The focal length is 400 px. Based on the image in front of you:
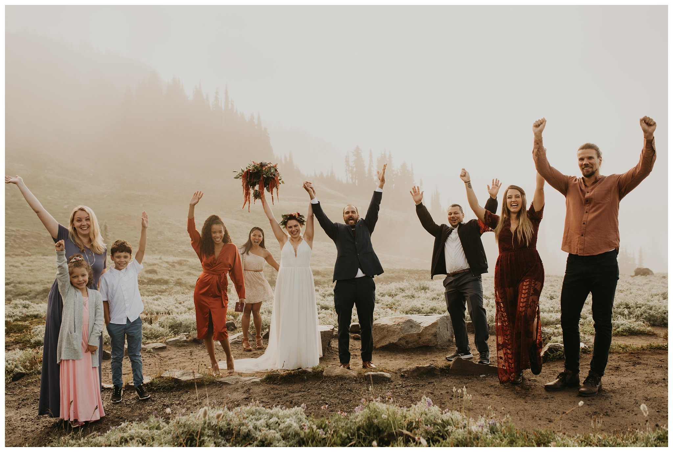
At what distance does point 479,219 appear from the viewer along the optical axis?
20.5 feet

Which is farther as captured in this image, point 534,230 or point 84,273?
point 534,230

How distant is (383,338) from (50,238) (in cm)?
4964

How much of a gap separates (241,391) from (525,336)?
4.02 meters

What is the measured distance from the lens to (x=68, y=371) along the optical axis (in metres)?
4.59

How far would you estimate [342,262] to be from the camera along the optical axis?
6.29m

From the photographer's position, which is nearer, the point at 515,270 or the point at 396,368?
the point at 515,270

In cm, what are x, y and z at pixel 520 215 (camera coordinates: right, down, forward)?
(260, -15, 562)

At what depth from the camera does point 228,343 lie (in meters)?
6.39

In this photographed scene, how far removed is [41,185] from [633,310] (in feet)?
255

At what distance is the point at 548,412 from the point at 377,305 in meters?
10.9

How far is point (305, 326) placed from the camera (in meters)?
6.45

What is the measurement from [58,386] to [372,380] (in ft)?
13.1

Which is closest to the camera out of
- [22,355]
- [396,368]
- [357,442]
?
[357,442]

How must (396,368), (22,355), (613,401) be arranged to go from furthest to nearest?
(22,355) > (396,368) > (613,401)

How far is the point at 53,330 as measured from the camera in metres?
4.70

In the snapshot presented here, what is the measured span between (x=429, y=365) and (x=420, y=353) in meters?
1.89

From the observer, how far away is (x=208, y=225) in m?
6.54

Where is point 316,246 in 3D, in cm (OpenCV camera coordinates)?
(-259, 261, 5162)

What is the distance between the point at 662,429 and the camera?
13.3 ft

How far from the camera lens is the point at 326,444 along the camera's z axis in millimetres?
4094

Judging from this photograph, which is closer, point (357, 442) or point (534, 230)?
point (357, 442)

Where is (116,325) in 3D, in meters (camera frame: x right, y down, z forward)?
(-2.97, 1.34, 5.35)
